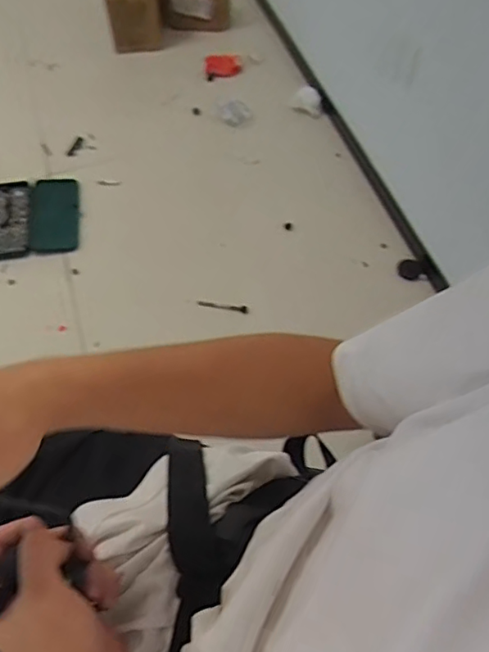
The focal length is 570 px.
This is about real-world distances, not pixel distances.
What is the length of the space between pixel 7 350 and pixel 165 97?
892mm

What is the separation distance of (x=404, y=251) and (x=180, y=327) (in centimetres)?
54.5

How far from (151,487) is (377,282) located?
3.344 ft

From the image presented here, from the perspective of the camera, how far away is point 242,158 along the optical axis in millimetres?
1569

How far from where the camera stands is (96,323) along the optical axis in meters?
1.295

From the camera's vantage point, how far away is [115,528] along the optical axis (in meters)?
0.387

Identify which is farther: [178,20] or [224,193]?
[178,20]

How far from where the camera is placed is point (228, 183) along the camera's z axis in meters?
1.506

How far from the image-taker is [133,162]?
5.121 ft

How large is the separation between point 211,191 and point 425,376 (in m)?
1.258

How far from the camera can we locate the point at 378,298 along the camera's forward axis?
4.544 ft

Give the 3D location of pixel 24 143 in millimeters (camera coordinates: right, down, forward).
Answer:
(-610, -502, 1594)

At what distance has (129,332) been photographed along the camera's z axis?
50.17 inches

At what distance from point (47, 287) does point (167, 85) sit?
0.738 meters

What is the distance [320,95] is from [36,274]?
90.9 cm

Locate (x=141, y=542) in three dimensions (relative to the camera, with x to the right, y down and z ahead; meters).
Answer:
(-0.072, 0.152, 0.388)

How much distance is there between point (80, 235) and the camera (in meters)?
1.419

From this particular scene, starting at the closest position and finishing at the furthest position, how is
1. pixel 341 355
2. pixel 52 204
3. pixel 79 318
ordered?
pixel 341 355 < pixel 79 318 < pixel 52 204

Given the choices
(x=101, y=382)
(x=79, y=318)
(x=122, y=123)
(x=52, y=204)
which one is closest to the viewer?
(x=101, y=382)

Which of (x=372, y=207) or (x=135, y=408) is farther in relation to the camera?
(x=372, y=207)

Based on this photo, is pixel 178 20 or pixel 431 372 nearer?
pixel 431 372

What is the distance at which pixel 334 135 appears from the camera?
1.551 meters

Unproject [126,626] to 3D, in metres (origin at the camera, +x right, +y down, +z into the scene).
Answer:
(-0.077, 0.196, 0.354)
